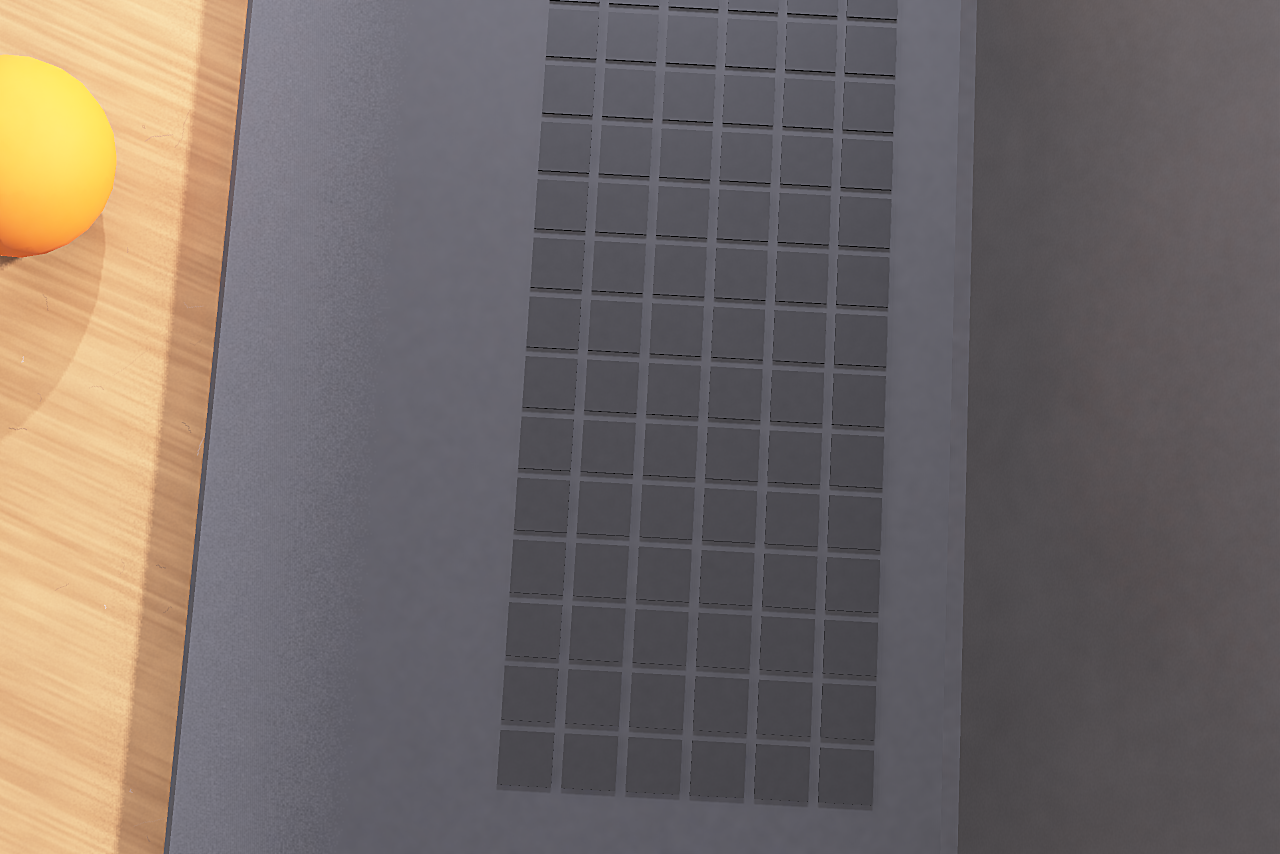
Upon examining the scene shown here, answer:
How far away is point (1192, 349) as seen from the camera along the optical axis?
0.525m

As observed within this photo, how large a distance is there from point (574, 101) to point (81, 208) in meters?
0.155

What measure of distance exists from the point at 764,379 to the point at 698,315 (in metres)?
0.028

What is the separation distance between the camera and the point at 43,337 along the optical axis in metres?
0.634

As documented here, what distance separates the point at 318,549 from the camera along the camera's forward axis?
0.610 m

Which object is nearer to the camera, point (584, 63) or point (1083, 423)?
point (1083, 423)

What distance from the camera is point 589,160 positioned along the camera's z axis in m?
0.635

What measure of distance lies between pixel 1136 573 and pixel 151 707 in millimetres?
294

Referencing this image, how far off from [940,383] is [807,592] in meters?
0.077

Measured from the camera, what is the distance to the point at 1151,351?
53.9cm

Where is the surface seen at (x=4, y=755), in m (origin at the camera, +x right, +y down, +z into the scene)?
(-0.191, 0.099, 0.609)

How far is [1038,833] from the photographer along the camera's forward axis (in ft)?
1.818

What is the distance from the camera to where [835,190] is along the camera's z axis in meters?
0.635

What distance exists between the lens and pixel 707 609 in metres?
0.608

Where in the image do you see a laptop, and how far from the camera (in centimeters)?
(742,432), 61.8 centimeters

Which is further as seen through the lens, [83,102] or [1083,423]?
[83,102]

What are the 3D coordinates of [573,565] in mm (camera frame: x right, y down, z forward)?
(-20, 42, 610)

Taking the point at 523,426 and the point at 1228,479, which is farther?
the point at 523,426
